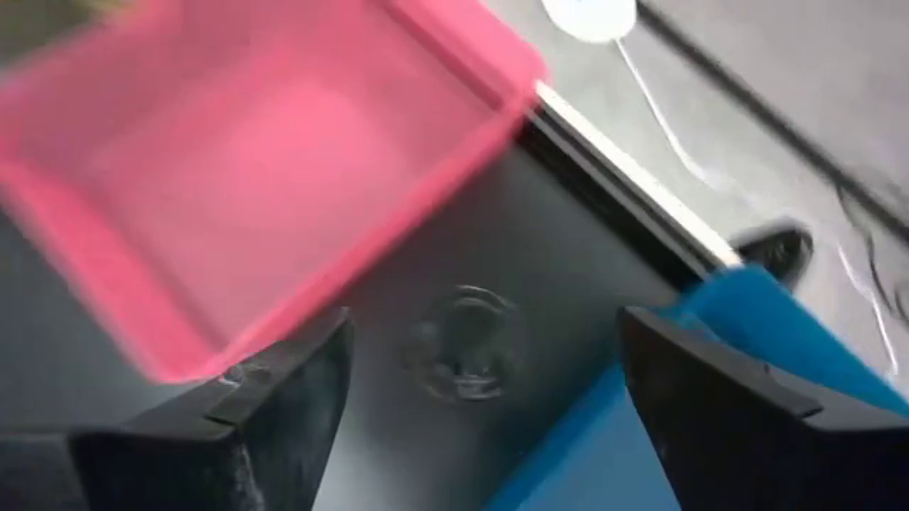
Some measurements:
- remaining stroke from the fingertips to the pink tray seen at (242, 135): 21.4 cm.
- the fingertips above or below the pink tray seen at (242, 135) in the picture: Below.
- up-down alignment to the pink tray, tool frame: 2.1 cm up.
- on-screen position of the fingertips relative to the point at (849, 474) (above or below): Above.
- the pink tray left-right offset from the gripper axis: 14.9 cm to the left.
